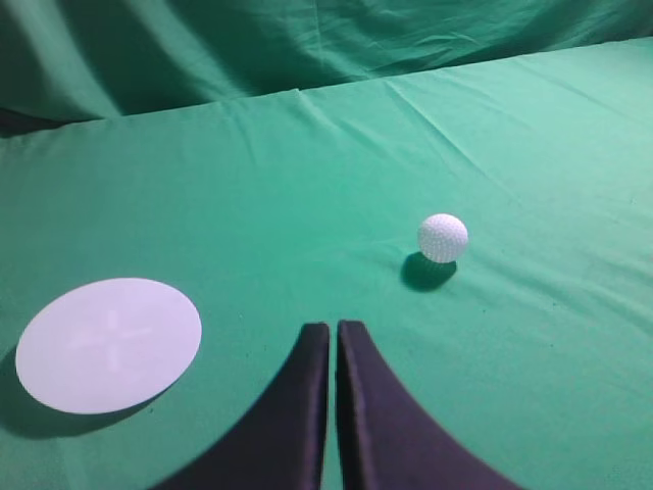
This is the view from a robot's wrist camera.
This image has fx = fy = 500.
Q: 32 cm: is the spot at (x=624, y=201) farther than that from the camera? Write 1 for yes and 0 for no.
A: 1
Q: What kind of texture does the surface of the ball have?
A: Small dimples all over
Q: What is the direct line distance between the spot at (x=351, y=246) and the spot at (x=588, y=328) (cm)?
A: 18.8
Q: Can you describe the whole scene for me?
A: A small white ball and a round, pale plate rest on a surface covered with green cloth, which also seems to hang as a backdrop behind. Two dark gripper fingers reach in from the bottom of the view, and they aren't holding anything.
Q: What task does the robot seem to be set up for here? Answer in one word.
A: Placing
